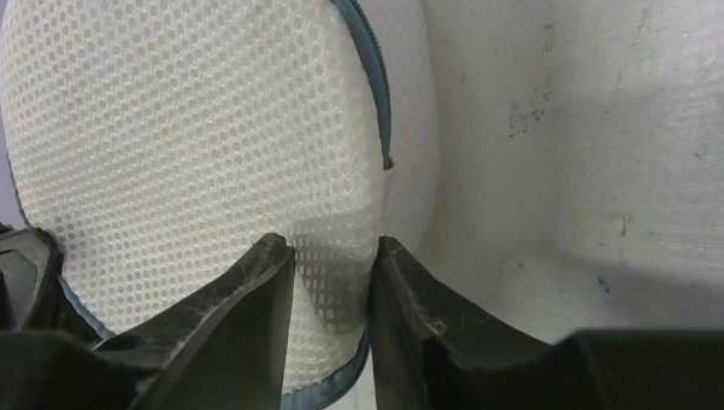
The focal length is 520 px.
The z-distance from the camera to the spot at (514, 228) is 16.2 centimetres.
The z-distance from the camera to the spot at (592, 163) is 13.6 centimetres.
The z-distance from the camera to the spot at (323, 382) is 15.9 centimetres.
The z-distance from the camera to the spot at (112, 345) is 7.3 centimetres.
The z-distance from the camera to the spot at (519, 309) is 16.5 centimetres.
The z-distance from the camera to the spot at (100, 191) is 17.5 centimetres.
